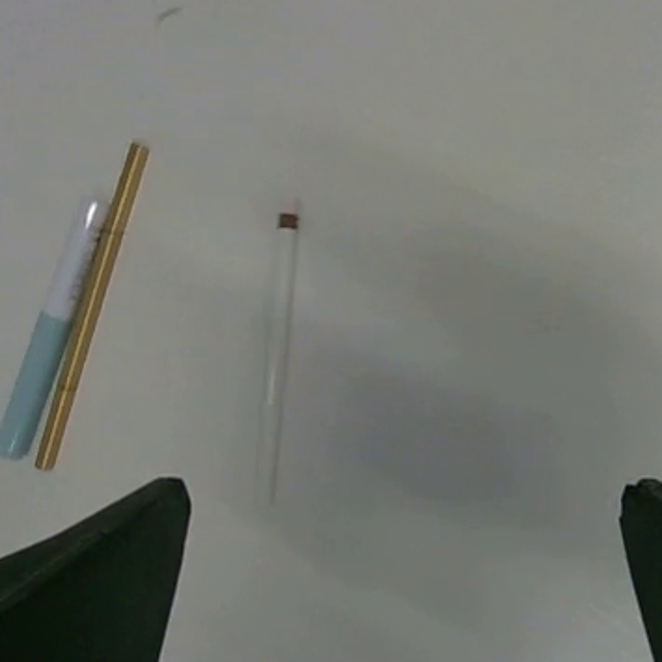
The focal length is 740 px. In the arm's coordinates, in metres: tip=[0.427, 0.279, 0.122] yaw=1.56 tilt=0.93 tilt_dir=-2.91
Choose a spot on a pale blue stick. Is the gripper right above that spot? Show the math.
Pale blue stick: at (45, 364)
Going straight down, the gripper lands at: (514, 454)
Gap right in the picture ~ -0.210 m
Gap up in the picture ~ 0.038 m
Picture right, in the arm's axes = (cos(yaw), sin(yaw)) = (cos(1.56), sin(1.56)) = (0.011, 1.000)
Picture up, in the arm's axes = (-sin(yaw), cos(yaw)) = (-1.000, 0.011)
Move = gap right * picture right + gap up * picture up = -0.210 * (0.011, 1.000) + 0.038 * (-1.000, 0.011) = (-0.040, -0.210) m
Target = tip + move = (0.427, 0.279) + (-0.040, -0.210) = (0.387, 0.069) m
Length of the move = sqrt((-0.040)**2 + (-0.210)**2) = 0.214 m
Lined up (within 0.02 m)? 0.214 >= 0.02, so no
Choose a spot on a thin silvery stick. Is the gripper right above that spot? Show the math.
Thin silvery stick: at (282, 349)
Going straight down, the gripper lands at: (514, 454)
Gap right in the picture ~ -0.095 m
Gap up in the picture ~ 0.042 m
Picture right, in the arm's axes = (cos(yaw), sin(yaw)) = (cos(1.56), sin(1.56)) = (0.011, 1.000)
Picture up, in the arm's axes = (-sin(yaw), cos(yaw)) = (-1.000, 0.011)
Move = gap right * picture right + gap up * picture up = -0.095 * (0.011, 1.000) + 0.042 * (-1.000, 0.011) = (-0.043, -0.095) m
Target = tip + move = (0.427, 0.279) + (-0.043, -0.095) = (0.384, 0.184) m
Length of the move = sqrt((-0.043)**2 + (-0.095)**2) = 0.104 m
Lined up (within 0.02 m)? 0.104 >= 0.02, so no
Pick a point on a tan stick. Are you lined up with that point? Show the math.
Tan stick: at (96, 312)
Going straight down, the gripper lands at: (514, 454)
Gap right in the picture ~ -0.187 m
Gap up in the picture ~ 0.061 m
Picture right, in the arm's axes = (cos(yaw), sin(yaw)) = (cos(1.56), sin(1.56)) = (0.011, 1.000)
Picture up, in the arm's axes = (-sin(yaw), cos(yaw)) = (-1.000, 0.011)
Move = gap right * picture right + gap up * picture up = -0.187 * (0.011, 1.000) + 0.061 * (-1.000, 0.011) = (-0.063, -0.186) m
Target = tip + move = (0.427, 0.279) + (-0.063, -0.186) = (0.364, 0.093) m
Length of the move = sqrt((-0.063)**2 + (-0.186)**2) = 0.196 m
Lined up (within 0.02 m)? 0.196 >= 0.02, so no
